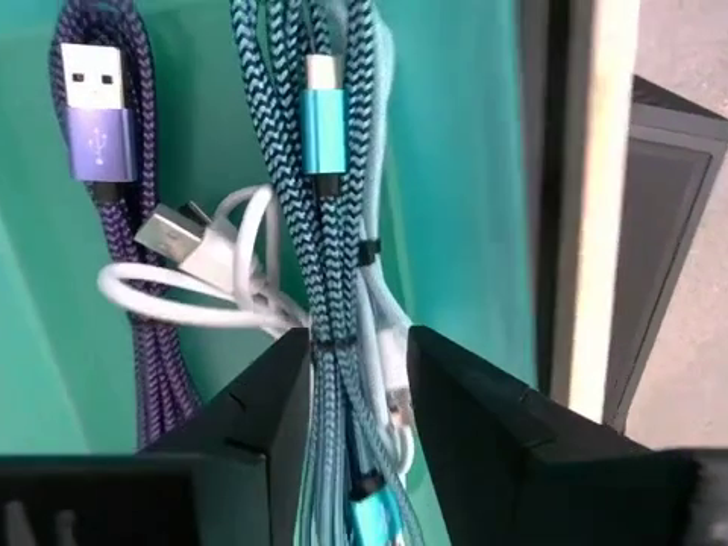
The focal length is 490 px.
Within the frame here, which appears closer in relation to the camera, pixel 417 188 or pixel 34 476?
pixel 34 476

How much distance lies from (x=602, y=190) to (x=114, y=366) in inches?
5.80

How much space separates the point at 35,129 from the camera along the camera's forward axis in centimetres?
11.8

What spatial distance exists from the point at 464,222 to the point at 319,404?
65mm

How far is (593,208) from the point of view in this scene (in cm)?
14.0

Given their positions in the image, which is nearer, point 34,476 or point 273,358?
point 34,476

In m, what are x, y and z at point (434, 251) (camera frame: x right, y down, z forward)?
(0.020, -0.006, 0.143)

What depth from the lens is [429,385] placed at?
92 mm

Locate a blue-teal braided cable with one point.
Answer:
[325, 228]

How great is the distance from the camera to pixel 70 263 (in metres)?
0.129

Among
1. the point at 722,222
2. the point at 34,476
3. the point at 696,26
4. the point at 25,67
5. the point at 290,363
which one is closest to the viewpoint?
the point at 34,476

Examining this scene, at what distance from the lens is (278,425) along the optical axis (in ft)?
0.212

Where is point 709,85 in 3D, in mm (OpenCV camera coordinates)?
(698, -380, 1053)

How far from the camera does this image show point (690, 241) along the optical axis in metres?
0.559

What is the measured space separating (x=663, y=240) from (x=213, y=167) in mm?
552

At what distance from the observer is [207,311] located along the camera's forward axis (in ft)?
0.356

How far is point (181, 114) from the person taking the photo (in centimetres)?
12.2

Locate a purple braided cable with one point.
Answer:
(119, 228)

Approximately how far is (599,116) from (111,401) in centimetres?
15.8
